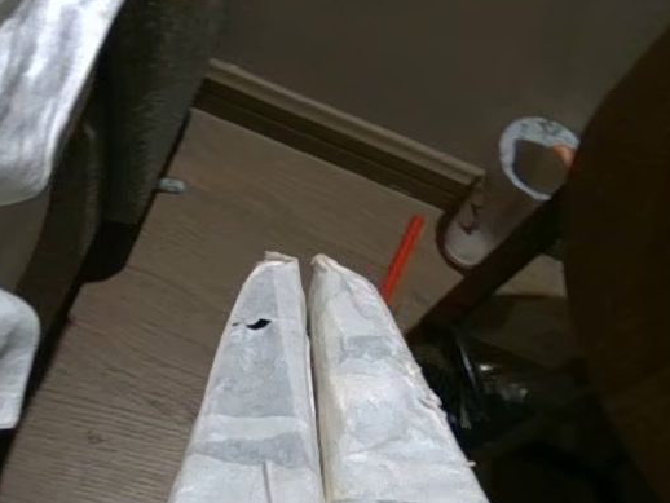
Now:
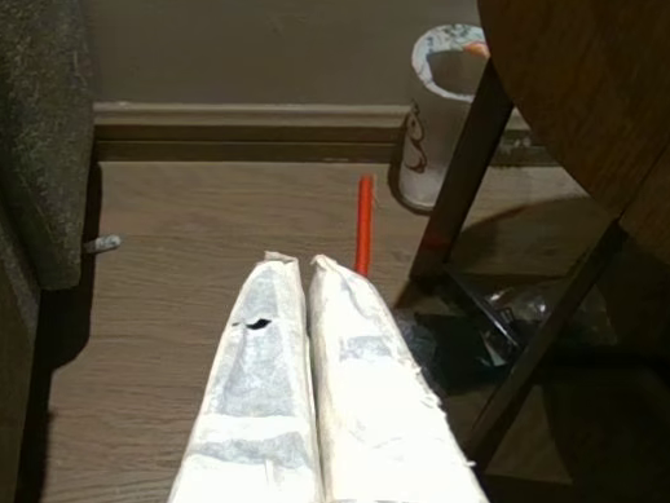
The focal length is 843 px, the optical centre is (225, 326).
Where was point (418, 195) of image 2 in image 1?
[458, 250]
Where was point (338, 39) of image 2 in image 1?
[445, 91]
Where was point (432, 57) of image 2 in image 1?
[519, 144]
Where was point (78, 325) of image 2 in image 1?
[121, 251]
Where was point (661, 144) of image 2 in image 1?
[655, 364]
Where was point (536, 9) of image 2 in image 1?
[609, 208]
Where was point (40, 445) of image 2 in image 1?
[50, 345]
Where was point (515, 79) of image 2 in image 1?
[571, 249]
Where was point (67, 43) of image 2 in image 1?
[210, 14]
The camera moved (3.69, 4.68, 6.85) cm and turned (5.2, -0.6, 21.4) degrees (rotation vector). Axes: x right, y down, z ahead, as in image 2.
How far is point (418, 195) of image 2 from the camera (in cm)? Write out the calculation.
Match in image 1: (458, 250)
Lens distortion: small
With the camera's turn undone = (458, 250) rotated by (-5.2, 0.6, -21.4) degrees = (436, 244)
Disparity in y = 244 - 195 = 49 px
Pixels from centre = 244 - 326 = -82 px
Depth = (focal length * move down - pixels from centre * move ahead) / disparity = (843 * 4.68 - (-82) * 6.85) / 49 = (3945.24 - (-561.7)) / 49 = 4506.94 / 49 = 92.0 cm
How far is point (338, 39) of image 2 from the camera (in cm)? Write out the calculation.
Match in image 1: (445, 91)
Lens distortion: small
With the camera's turn undone = (445, 91) rotated by (-5.2, 0.6, -21.4) degrees = (364, 106)
Disparity in y = 106 - 39 = 67 px
Pixels from centre = 106 - 326 = -220 px
Depth = (focal length * move down - pixels from centre * move ahead) / disparity = (843 * 4.68 - (-220) * 6.85) / 67 = (3945.24 - (-1507)) / 67 = 5452.24 / 67 = 81.4 cm
